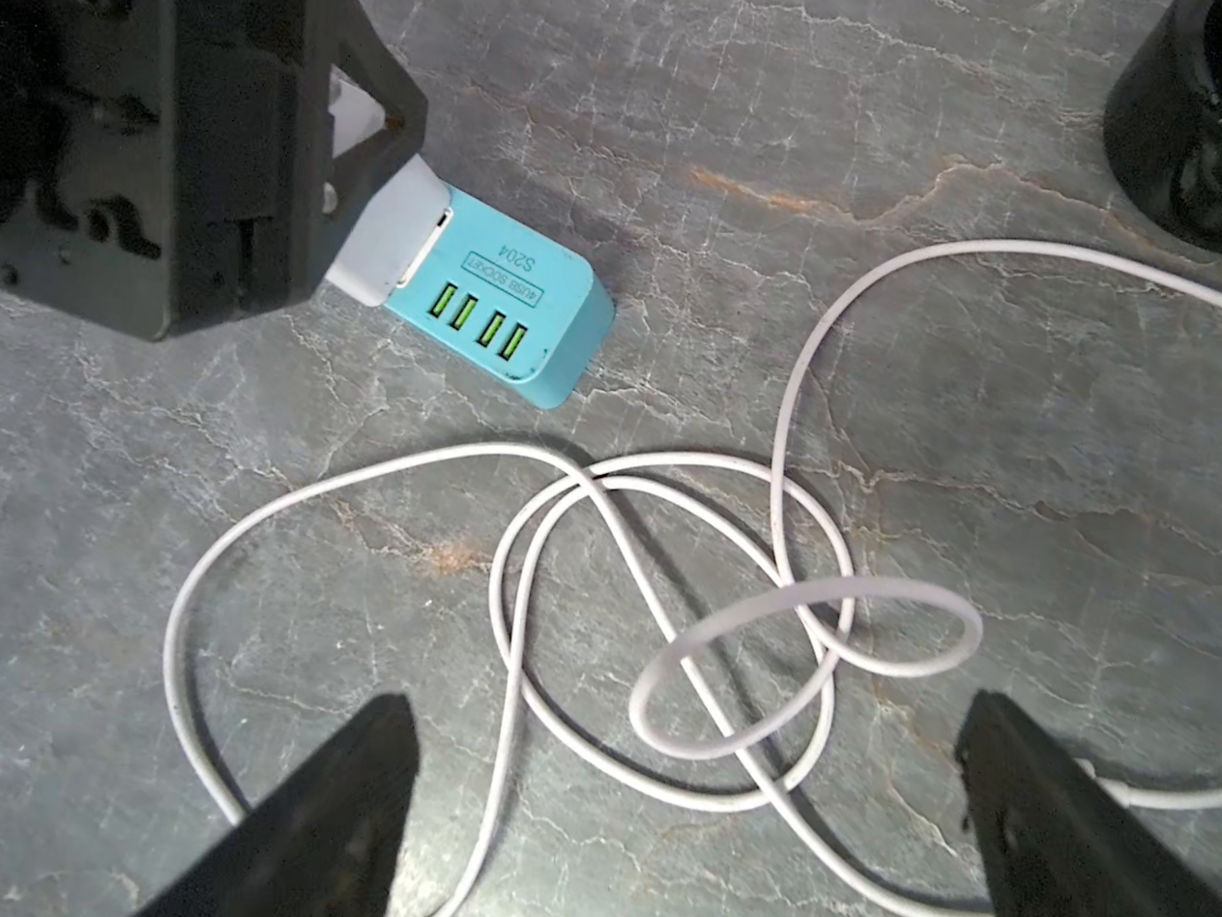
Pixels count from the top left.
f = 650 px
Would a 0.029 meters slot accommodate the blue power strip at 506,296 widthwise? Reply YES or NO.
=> NO.
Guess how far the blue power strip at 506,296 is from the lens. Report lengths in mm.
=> 222
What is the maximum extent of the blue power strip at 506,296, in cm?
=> 6.7
